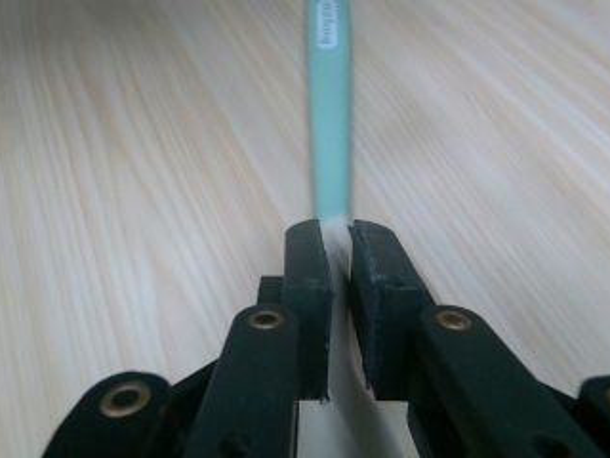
**Question:** Depth estimate for the teal handle located at (328, 123), please. (Unit: mm) Tell me briefly.
**Answer:** 131 millimetres from the camera.

**Question:** What's the distance from my viewpoint to point (372, 245)? (Unit: mm) Tell me briefly.
**Answer:** Somewhere near 85 millimetres.

**Question:** i need the depth for point (69, 247)
(Unit: mm) Tell me briefly.
**Answer:** Approximately 127 millimetres.

**Question:** Guess how far point (172, 65) is from the lens. (Unit: mm) Tell me briefly.
**Answer:** Its depth is about 152 millimetres.

**Question:** Length of the straight line joining point (199, 344) and the teal handle located at (328, 123)? (Unit: mm) Tell me briefly.
**Answer:** About 77 millimetres, straight-line.

**Question:** Estimate the camera's range to point (250, 115). (Unit: mm) Tell me briefly.
**Answer:** About 140 millimetres from the camera.

**Question:** point (370, 83) or point (199, 344) nearer to camera
Tell me briefly.
**Answer:** It's point (199, 344).

